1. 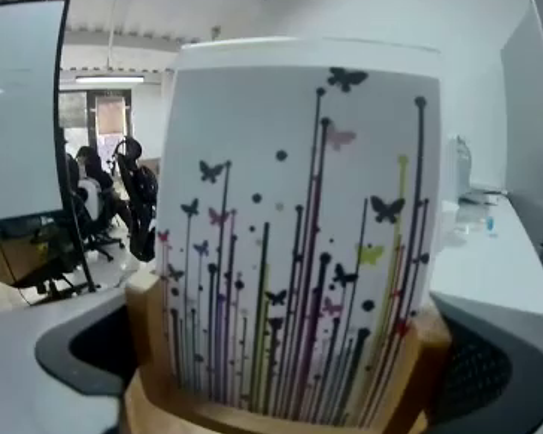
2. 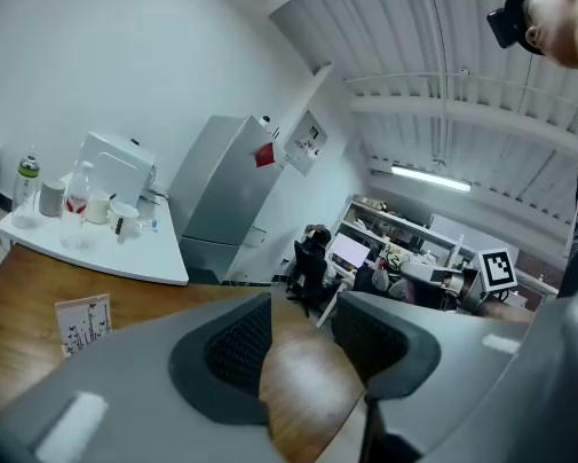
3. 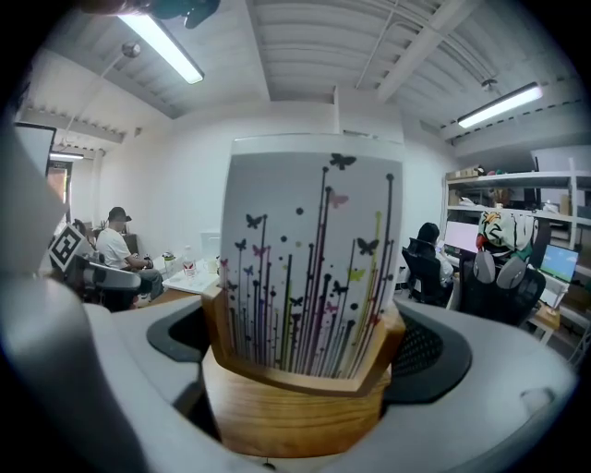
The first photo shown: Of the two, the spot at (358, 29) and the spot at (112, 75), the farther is the spot at (112, 75).
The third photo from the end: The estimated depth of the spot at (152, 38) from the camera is 2.47 m.
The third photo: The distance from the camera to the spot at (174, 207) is 1.71 m.
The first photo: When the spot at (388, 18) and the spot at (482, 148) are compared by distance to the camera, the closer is the spot at (482, 148).
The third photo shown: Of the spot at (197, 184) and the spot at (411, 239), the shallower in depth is the spot at (411, 239).
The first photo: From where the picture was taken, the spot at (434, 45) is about 0.94 m away.
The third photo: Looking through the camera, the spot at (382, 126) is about 1.42 m away.
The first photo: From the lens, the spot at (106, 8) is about 1.60 m away.
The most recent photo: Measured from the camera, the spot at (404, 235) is 1.74 m away.
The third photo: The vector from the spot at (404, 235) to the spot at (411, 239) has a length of 0.59 m.
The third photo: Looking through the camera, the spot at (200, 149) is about 1.59 m away.
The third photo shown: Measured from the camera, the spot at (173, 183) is 1.65 m away.
